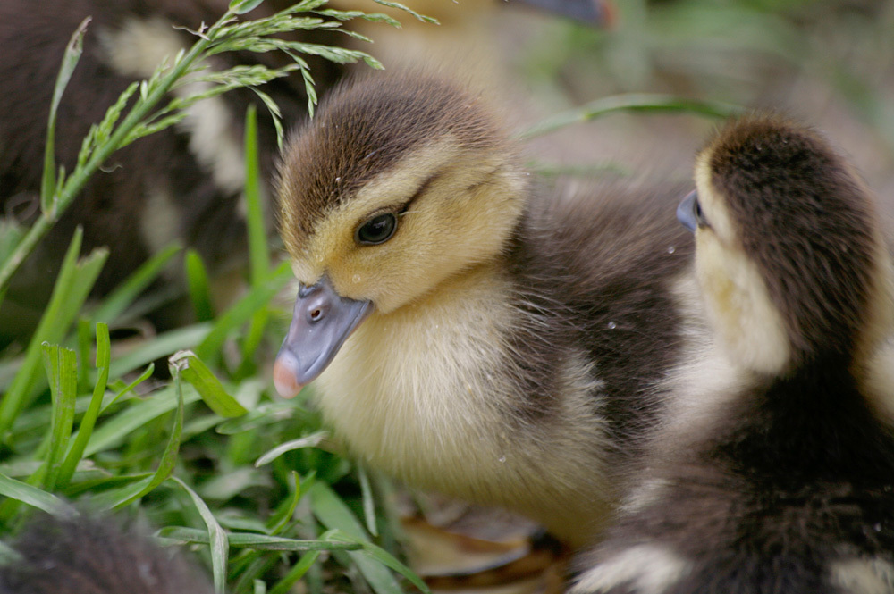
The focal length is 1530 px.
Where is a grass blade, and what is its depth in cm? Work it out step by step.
Pixel: (631, 105)
Opposite edges: (518, 136), (738, 105)
Apparent size = sqrt((738 - 518)^2 + (136 - 105)^2) = 222 px
Actual size: about 3.5 cm
Depth = focal length * actual size / apparent size = 1530 * 3.5 / 222 = 24.1 cm
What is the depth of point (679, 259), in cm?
19.0
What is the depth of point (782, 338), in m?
0.163
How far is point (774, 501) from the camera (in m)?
0.161
